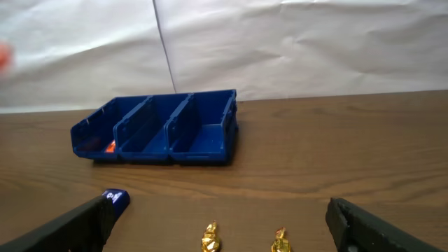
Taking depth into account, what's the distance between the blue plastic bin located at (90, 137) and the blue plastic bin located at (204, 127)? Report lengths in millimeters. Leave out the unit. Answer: 234
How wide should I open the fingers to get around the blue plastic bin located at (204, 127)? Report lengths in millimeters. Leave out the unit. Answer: 134
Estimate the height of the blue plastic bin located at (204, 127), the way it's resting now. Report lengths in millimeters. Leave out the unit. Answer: 80
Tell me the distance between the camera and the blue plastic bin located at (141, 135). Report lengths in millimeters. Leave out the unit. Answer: 469
